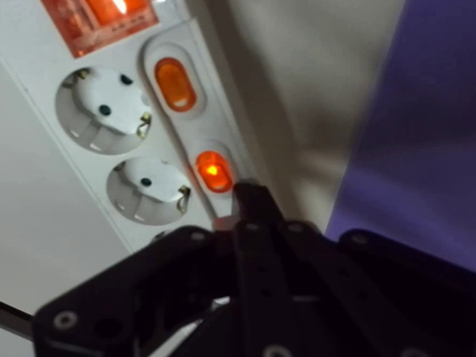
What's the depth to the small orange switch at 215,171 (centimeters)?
16.9 cm
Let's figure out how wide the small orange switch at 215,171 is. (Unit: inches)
0.5 in
